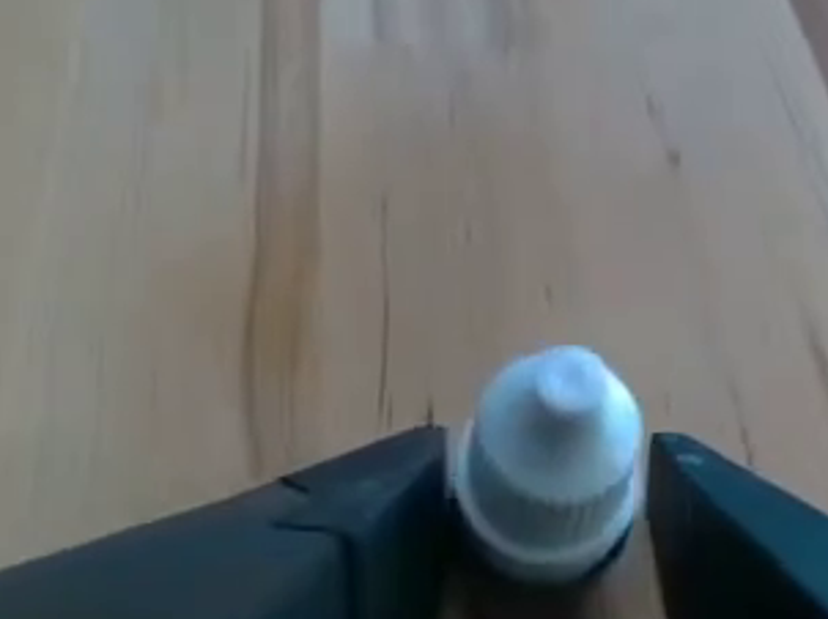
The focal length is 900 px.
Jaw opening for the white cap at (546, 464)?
0.7 inches
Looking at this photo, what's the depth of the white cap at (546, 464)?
2.8 inches
